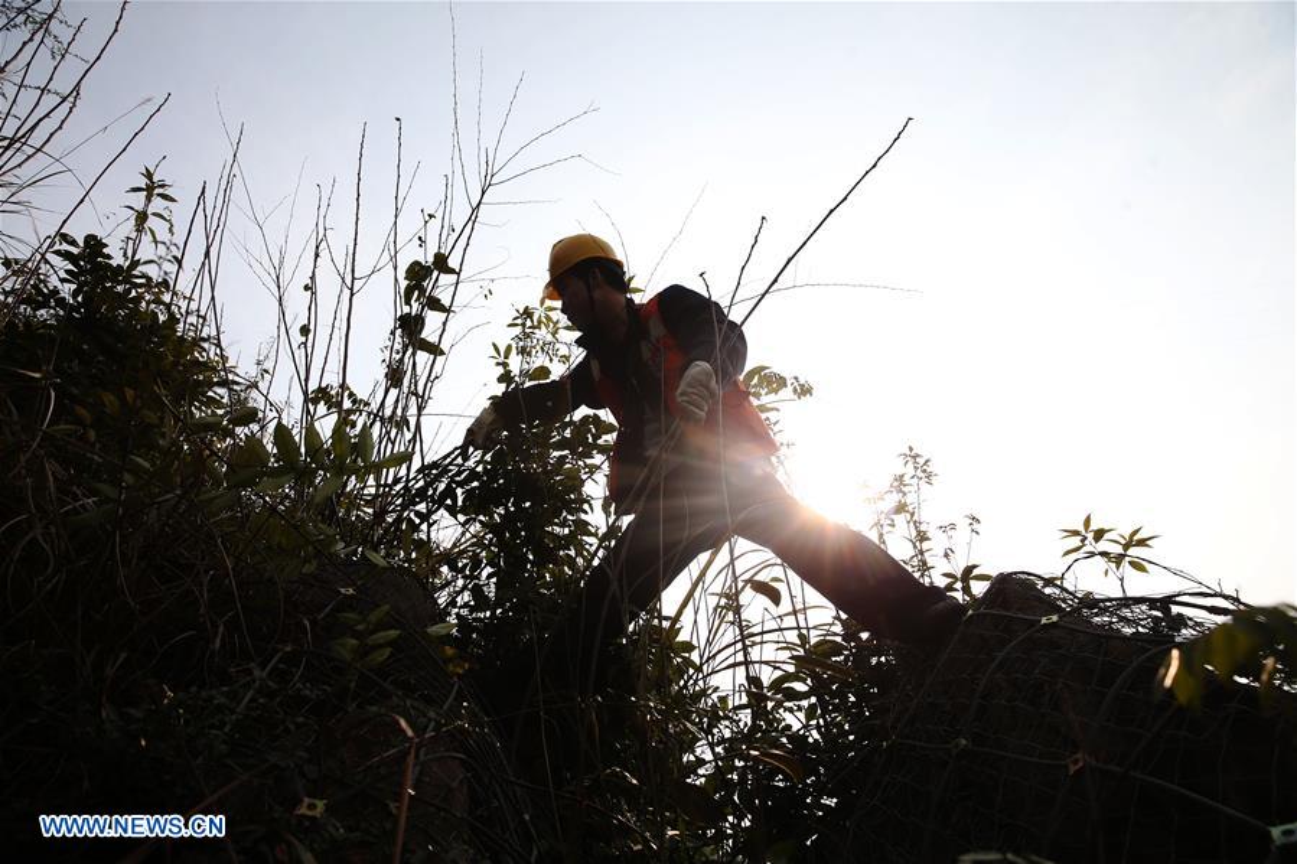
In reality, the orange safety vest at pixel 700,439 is 0.53 m wide.
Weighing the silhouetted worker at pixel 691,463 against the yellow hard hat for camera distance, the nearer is the silhouetted worker.
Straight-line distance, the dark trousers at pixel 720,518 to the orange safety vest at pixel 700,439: 0.25 m.
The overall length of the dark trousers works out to 0.96 m.
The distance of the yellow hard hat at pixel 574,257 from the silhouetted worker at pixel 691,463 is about 1.00 m.
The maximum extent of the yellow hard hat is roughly 0.30 m.
